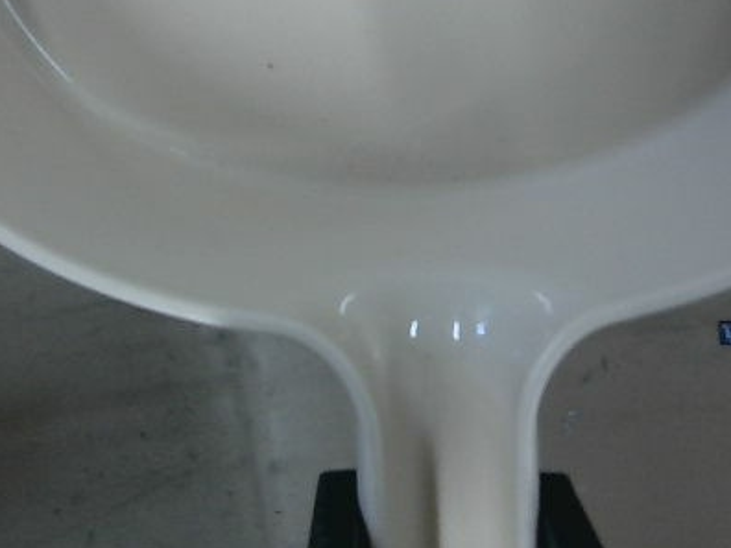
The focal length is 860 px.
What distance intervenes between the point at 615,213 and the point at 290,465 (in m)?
0.223

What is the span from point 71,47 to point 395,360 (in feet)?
0.360

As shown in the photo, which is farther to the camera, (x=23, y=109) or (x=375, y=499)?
(x=23, y=109)

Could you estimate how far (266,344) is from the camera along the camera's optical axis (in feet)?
1.165

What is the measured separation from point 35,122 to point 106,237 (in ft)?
0.120

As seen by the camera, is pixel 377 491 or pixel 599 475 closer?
pixel 377 491

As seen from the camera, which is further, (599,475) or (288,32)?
(599,475)

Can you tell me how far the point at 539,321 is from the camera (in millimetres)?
158

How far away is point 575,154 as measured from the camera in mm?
206

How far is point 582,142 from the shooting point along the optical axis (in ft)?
0.676

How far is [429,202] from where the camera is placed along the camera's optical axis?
19.8 centimetres

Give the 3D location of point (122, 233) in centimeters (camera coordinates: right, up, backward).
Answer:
(-4.8, 0.8, -17.2)

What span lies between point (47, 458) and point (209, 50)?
0.765ft

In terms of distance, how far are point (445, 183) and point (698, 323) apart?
0.196 m

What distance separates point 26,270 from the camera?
0.345 metres

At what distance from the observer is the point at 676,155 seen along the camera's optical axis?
0.199 m

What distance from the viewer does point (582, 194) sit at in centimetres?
19.5

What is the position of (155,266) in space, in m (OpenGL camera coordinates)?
(-0.040, 0.001, -0.166)

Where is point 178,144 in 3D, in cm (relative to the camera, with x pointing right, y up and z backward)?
(-4.5, 3.1, -20.4)

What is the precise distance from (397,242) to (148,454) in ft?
0.739

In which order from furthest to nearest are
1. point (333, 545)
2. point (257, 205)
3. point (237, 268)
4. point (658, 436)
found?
point (658, 436)
point (257, 205)
point (237, 268)
point (333, 545)

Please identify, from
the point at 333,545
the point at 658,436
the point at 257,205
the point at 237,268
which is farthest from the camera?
the point at 658,436

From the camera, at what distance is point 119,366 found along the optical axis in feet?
1.171
